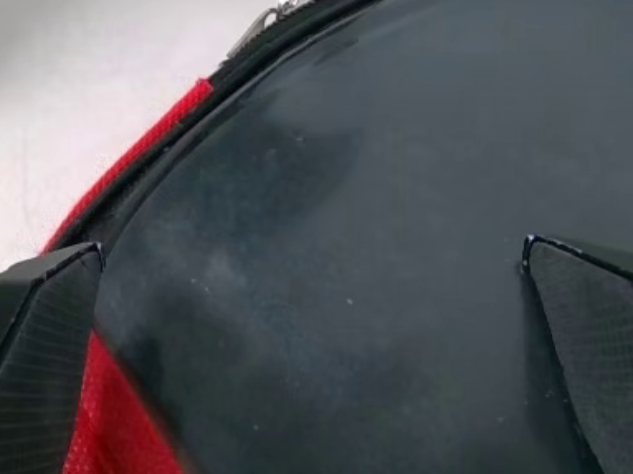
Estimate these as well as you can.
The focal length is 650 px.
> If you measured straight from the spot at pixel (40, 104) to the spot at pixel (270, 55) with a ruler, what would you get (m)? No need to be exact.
0.07 meters.
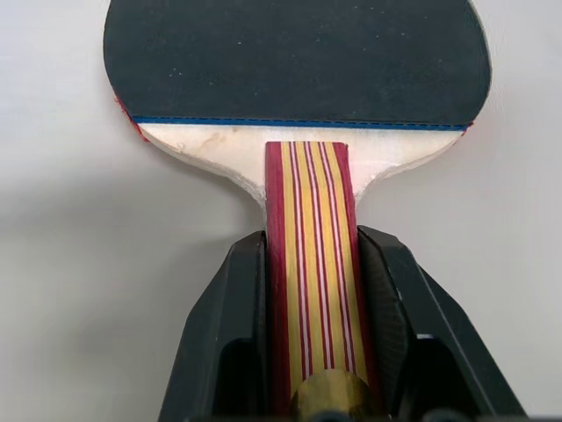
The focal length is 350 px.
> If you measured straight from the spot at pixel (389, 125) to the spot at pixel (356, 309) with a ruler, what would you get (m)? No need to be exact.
0.06 meters.
